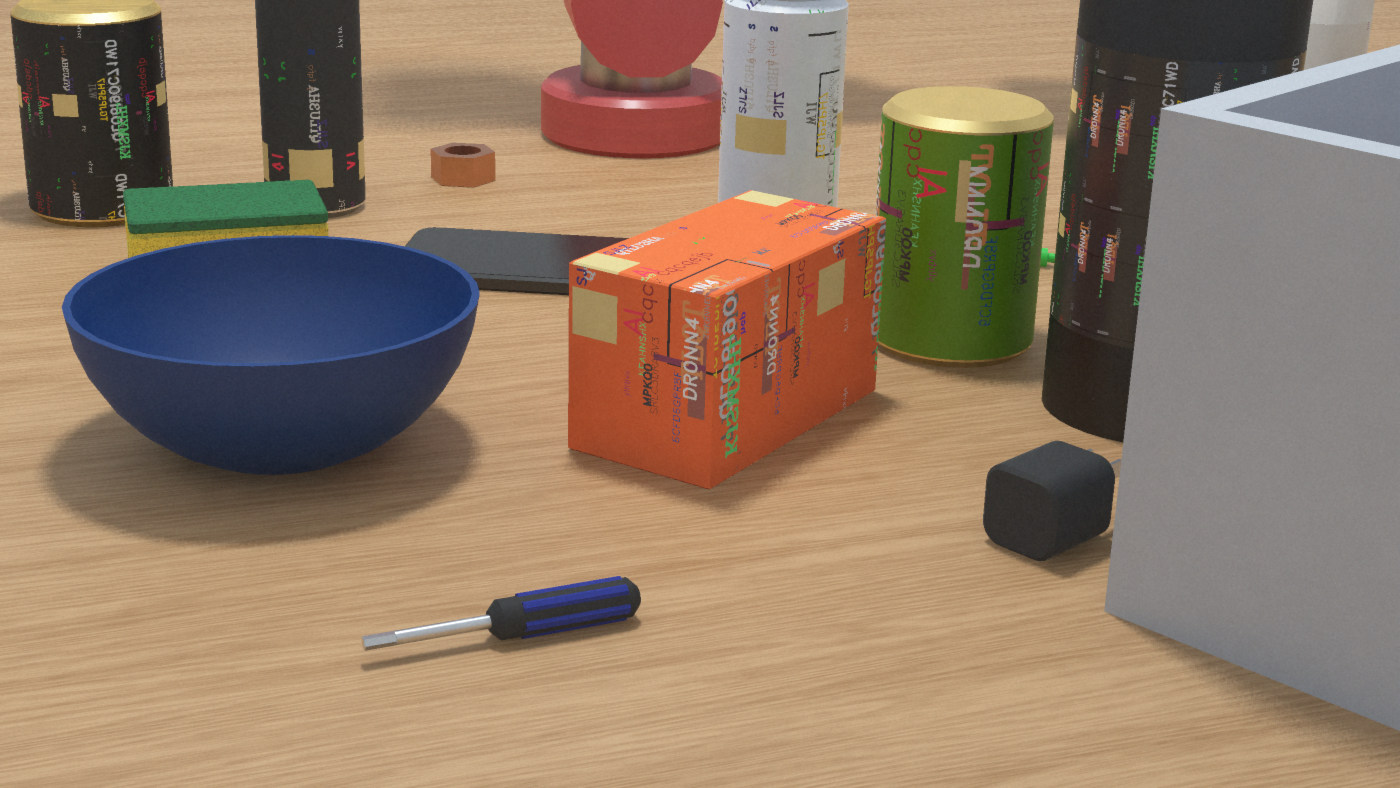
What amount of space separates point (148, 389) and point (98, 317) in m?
0.087

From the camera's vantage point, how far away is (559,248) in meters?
1.004

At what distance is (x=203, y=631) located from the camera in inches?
25.23

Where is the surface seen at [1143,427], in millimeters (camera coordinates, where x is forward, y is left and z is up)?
(643, -141, -11)

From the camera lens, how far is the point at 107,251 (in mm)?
1005

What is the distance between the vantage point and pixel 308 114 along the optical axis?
1.043 metres

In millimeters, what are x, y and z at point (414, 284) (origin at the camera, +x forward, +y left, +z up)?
(823, 116, 45)

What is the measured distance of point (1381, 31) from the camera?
164.8 cm

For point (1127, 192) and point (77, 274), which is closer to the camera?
point (1127, 192)

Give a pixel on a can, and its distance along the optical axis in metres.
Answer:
(90, 106), 1.016 metres

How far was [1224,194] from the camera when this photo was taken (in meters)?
0.602

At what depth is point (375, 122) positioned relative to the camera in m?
1.267

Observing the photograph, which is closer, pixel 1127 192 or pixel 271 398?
pixel 271 398

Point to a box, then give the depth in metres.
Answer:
(723, 334), 0.737 metres

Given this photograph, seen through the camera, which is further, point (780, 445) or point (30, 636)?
point (780, 445)

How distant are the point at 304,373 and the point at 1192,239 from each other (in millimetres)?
302

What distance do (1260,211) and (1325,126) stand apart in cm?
8.5

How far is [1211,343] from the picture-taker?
2.027 feet

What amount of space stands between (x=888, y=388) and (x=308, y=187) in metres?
0.314
